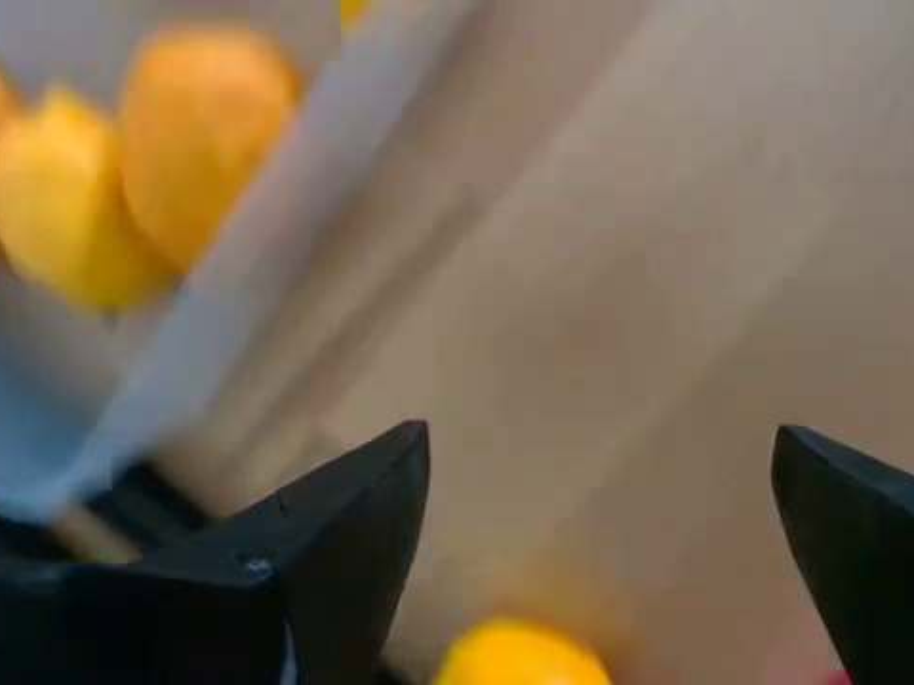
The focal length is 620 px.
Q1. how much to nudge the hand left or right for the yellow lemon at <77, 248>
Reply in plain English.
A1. Measured left/right from the fingertips, the yellow lemon at <77, 248> sits 15.2 cm to the left.

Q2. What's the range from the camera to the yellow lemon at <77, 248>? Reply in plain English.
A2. The photo places the yellow lemon at <77, 248> at a depth of 19.1 cm.

